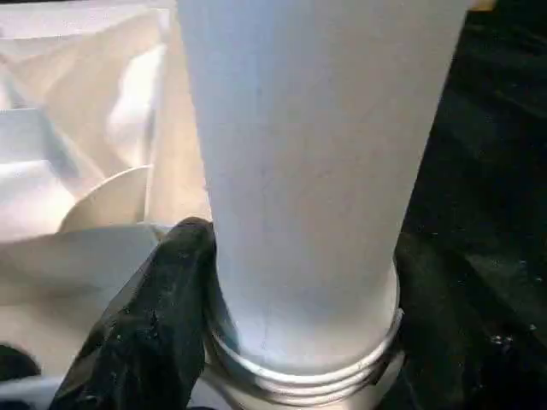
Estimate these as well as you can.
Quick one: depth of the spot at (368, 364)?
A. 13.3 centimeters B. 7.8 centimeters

B

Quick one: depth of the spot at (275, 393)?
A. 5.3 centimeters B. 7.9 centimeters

B

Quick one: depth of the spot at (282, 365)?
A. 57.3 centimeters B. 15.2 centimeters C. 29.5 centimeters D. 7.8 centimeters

D

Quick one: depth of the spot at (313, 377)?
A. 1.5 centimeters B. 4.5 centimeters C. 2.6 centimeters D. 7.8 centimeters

D

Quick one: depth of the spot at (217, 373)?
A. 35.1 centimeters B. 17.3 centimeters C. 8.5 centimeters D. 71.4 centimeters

C

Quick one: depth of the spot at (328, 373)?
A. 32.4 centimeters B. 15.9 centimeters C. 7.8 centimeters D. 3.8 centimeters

C

